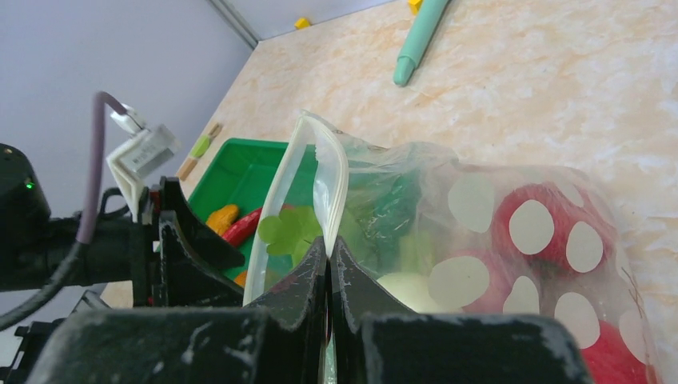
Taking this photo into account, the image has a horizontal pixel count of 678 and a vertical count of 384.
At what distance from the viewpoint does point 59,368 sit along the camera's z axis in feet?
0.10

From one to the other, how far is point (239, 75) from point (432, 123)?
1.970ft

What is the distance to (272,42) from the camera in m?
0.86

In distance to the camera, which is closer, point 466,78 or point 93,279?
point 93,279

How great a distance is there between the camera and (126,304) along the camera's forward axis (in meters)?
0.61

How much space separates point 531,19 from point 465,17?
0.10 metres

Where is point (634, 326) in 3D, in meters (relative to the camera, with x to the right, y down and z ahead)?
(0.195, 0.087, 0.225)

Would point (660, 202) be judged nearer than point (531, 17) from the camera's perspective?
Yes

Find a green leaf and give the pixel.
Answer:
(289,230)

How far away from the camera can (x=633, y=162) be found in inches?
11.57

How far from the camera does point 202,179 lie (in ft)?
1.89

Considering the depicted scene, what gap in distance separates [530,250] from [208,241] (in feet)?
1.00

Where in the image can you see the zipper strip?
(342, 178)

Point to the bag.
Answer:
(512, 232)

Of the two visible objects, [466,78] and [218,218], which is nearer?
[466,78]

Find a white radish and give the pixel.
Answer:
[408, 286]

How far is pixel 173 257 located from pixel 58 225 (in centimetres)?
9.3

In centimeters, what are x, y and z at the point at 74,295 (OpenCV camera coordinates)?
(-54.8, 20.9, 70.7)

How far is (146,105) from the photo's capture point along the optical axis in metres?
0.77

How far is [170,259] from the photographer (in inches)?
10.17

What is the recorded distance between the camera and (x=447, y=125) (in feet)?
1.40
